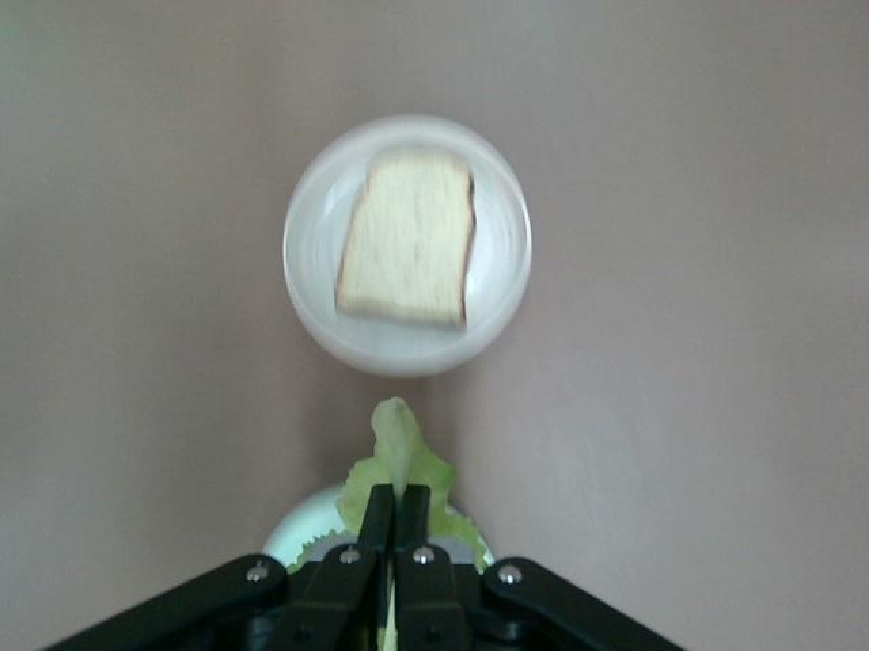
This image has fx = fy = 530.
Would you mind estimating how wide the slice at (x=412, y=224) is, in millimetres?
~100 mm.

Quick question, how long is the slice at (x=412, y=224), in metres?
~0.141 m.

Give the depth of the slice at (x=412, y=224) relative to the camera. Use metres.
~0.424 m.

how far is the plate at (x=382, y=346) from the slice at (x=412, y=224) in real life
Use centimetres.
~10.1 cm.

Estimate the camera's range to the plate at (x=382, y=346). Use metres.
~0.420 m.

